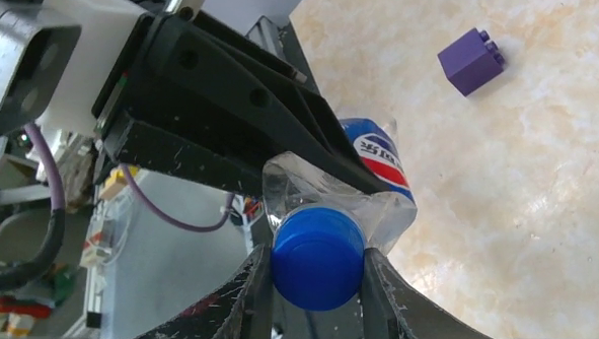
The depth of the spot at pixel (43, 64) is 0.153 metres.
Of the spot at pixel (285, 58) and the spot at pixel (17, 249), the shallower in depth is the spot at pixel (285, 58).
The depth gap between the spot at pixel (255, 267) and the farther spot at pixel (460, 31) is 0.294 metres.
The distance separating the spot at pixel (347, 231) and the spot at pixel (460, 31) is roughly 0.345 metres.
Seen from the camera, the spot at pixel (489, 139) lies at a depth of 0.347 metres.
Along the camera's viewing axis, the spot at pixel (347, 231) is 0.135 metres out.
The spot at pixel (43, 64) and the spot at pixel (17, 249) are 2.044 metres apart.
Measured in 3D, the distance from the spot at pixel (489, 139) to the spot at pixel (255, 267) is 0.286 metres.
